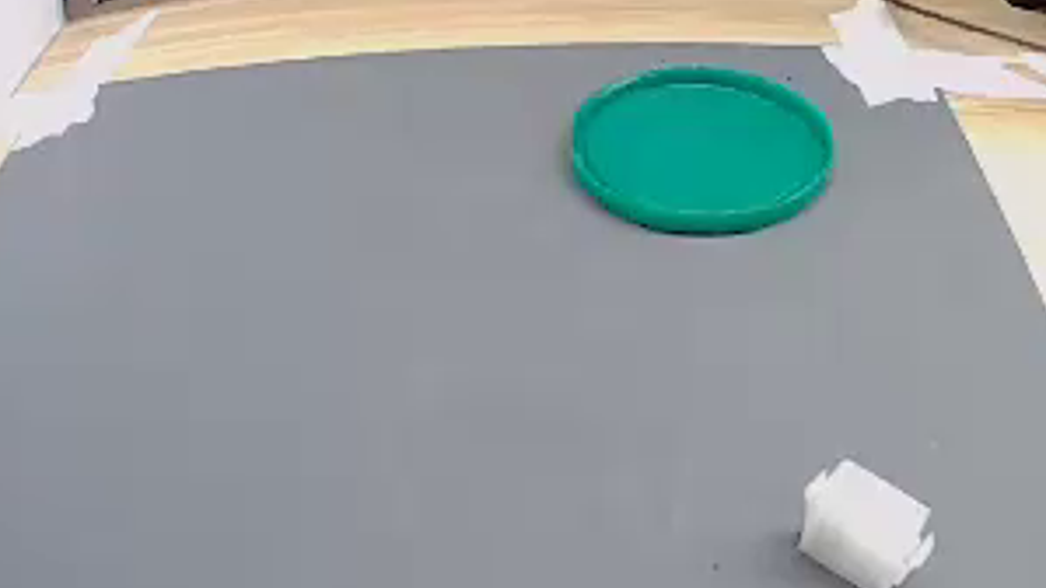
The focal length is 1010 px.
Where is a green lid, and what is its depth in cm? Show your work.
Position in the image: (687, 148)
Edges: (571, 150), (834, 150)
Apparent span = 834 - 571 = 263 px
Physical span ≈ 8.6 cm
Distance = focal length · physical span / apparent span = 1010 · 8.6 / 263 = 33.0 cm
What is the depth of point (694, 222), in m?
0.295
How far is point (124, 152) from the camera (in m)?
0.332
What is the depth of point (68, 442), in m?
0.228
